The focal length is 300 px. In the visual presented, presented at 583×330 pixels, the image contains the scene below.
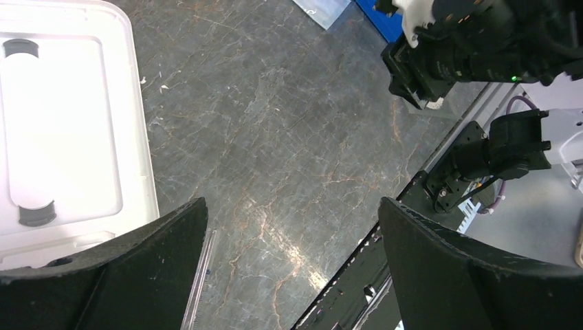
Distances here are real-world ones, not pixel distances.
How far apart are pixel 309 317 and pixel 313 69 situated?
35.3 centimetres

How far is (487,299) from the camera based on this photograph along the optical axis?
0.211 ft

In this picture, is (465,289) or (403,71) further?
(403,71)

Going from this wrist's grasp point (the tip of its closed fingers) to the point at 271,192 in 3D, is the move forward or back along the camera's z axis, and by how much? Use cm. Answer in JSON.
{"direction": "forward", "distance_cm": 24.5}

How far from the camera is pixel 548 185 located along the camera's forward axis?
626mm

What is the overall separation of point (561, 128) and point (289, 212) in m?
0.368

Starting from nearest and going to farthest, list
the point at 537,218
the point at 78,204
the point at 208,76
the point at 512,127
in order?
1. the point at 78,204
2. the point at 208,76
3. the point at 512,127
4. the point at 537,218

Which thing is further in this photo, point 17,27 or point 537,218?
point 537,218

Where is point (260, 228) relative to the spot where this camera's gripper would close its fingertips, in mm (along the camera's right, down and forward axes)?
(-44, 61, 229)

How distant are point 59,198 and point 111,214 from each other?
5.1 cm

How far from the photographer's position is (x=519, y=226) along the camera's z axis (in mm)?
563

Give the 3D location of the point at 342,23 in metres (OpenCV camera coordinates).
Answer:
(0.079, -0.245, 0.506)

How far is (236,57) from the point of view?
16.40 inches

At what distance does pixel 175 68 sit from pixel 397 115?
0.353 m

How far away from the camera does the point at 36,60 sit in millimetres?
321

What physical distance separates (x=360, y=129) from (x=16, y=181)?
42.6 centimetres

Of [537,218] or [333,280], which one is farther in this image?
[537,218]

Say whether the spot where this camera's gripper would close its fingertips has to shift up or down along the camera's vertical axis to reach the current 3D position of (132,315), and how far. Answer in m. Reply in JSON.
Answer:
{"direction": "down", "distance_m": 0.022}

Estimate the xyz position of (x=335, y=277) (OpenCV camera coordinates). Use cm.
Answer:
(5.3, 15.2, 40.5)

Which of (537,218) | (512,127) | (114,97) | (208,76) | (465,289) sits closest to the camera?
(465,289)

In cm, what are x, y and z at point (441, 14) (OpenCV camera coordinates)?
(12.0, -12.5, 24.3)

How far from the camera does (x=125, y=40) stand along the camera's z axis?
1.167ft

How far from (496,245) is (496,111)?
0.277 m

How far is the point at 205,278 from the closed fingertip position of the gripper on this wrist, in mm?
243

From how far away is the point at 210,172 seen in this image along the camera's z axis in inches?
14.55

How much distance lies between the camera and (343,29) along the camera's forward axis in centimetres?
50.4

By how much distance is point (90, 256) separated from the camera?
0.076m
